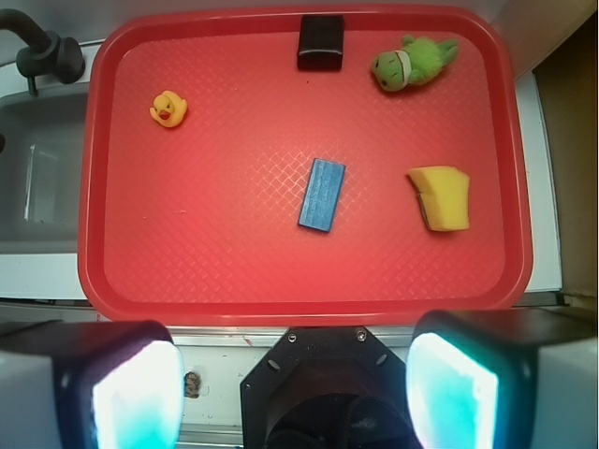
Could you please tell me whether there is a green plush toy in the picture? Yes, there is a green plush toy.
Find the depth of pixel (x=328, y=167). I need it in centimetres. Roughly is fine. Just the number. 28
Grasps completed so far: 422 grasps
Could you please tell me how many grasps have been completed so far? 422 grasps
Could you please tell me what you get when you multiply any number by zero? Any number multiplied by zero gives zero.
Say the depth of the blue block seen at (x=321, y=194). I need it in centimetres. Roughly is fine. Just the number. 28
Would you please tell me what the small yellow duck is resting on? On a red tray
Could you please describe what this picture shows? A red tray beside a grey sink holds a small yellow duck, a black block, a green plush toy, a blue block and a yellow sponge-like piece, with a gripper at the bottom edge.
